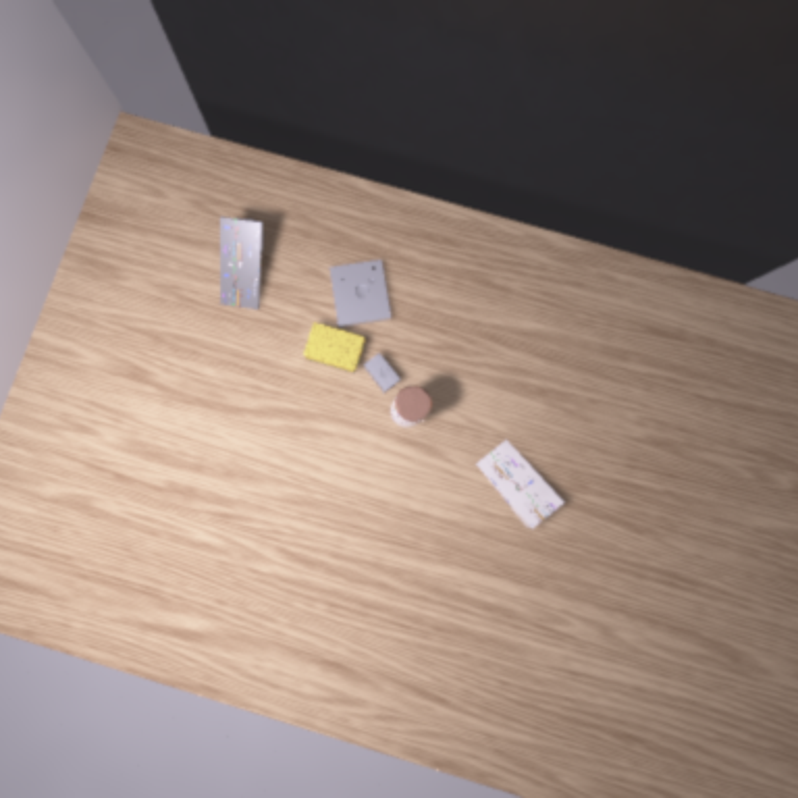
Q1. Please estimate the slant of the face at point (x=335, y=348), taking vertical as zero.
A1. 90 deg

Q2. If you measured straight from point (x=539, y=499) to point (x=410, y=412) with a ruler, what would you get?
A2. 0.309 meters

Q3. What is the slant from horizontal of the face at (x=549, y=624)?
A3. 0 deg

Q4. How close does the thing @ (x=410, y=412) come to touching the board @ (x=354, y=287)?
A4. 0.156 meters

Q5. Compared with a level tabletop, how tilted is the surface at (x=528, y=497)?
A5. 14 deg

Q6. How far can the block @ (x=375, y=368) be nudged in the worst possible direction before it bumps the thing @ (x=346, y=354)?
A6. 0.013 meters

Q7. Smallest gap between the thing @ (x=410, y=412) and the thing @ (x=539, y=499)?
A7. 0.138 meters

